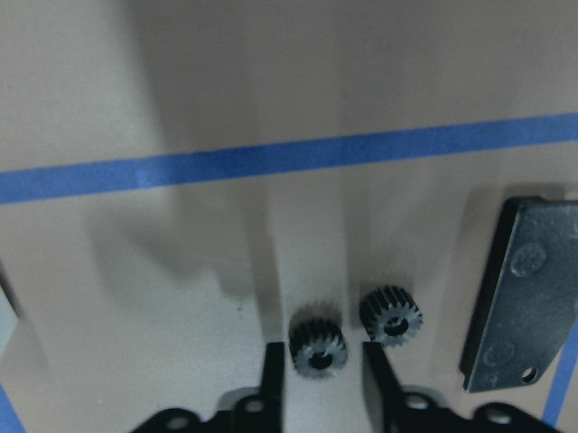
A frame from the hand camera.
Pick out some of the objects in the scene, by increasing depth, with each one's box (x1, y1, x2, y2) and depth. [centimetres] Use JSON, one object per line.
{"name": "small black gear", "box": [359, 286, 423, 346], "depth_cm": 15.3}
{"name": "small black gear", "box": [290, 318, 348, 378], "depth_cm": 15.6}

